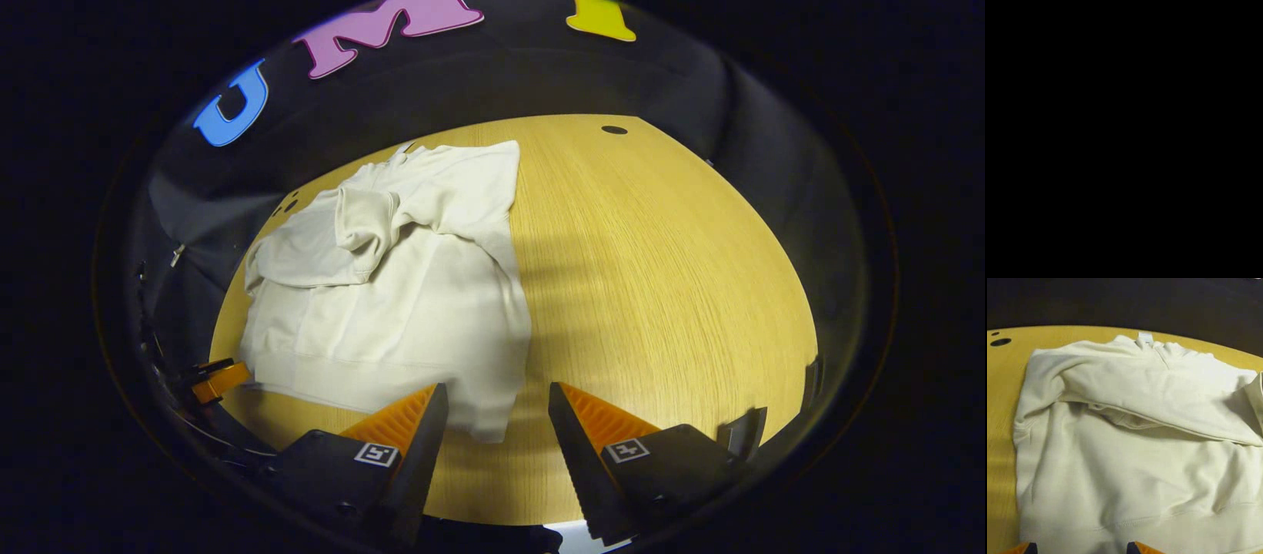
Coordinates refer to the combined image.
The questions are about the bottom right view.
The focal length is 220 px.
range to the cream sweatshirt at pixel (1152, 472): 21.4 cm
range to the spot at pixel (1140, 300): 50.7 cm
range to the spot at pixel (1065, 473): 19.9 cm
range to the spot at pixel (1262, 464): 23.9 cm
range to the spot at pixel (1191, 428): 24.9 cm
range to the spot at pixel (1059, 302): 48.8 cm
